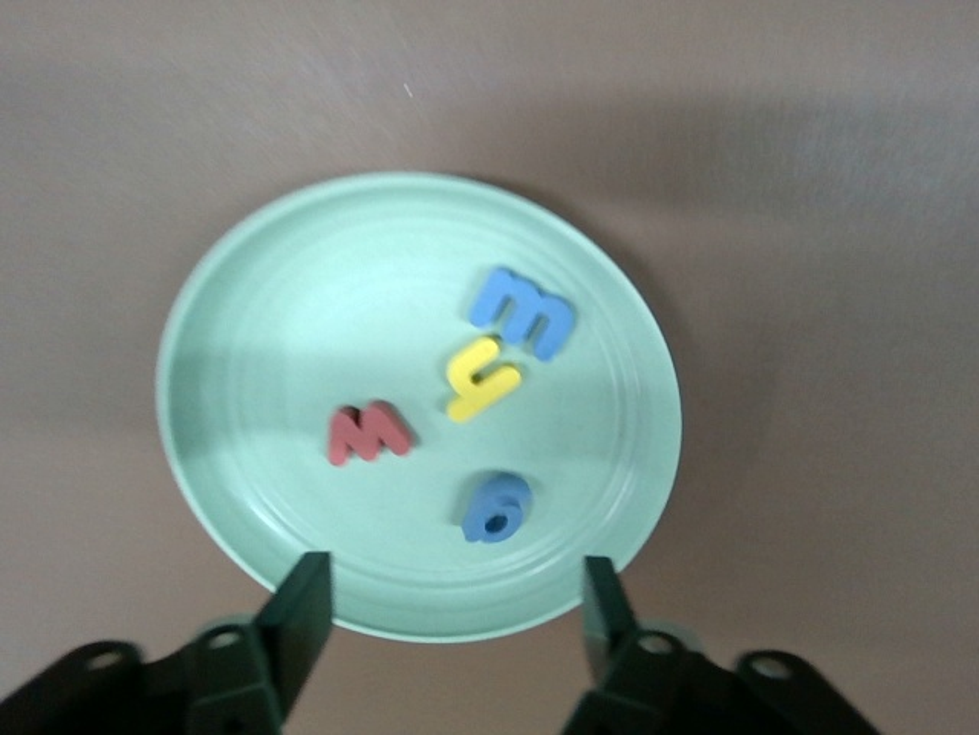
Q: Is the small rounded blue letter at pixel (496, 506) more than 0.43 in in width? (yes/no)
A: Yes.
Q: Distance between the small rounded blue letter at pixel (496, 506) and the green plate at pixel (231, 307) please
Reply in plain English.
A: About 5.3 in, straight-line.
